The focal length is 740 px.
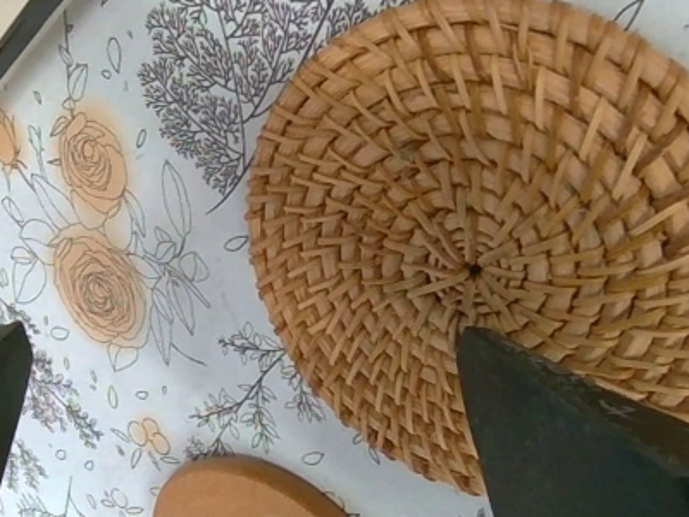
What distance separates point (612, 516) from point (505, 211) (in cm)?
6.4

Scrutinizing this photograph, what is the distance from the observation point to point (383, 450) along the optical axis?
176 mm

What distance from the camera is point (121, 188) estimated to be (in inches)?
7.80

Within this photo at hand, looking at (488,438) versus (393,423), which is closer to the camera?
(488,438)

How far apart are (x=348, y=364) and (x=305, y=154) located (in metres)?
0.05

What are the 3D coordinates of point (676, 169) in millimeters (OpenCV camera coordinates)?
(53, -14, 127)

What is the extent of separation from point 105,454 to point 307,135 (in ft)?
0.50

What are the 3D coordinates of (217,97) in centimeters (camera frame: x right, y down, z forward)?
(-3.0, -3.8, 17.2)

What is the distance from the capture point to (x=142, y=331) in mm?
217

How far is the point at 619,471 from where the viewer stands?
90 mm

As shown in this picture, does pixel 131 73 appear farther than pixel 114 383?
No

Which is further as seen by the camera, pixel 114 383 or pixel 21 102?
pixel 114 383

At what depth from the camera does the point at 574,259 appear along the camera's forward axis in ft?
0.46

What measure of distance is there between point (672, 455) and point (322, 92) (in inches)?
3.71

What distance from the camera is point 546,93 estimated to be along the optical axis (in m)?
0.13

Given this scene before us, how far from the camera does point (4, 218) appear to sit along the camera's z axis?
23.0 cm

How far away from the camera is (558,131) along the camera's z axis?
13.2cm
